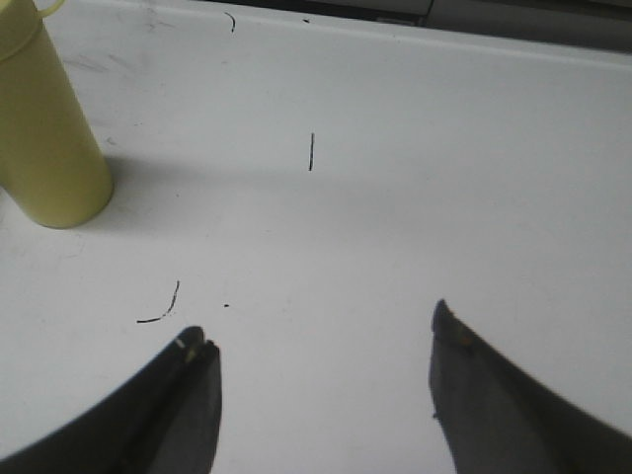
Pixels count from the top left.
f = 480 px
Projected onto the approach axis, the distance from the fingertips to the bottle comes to 0.187 metres.
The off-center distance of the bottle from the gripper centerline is 0.159 metres left.
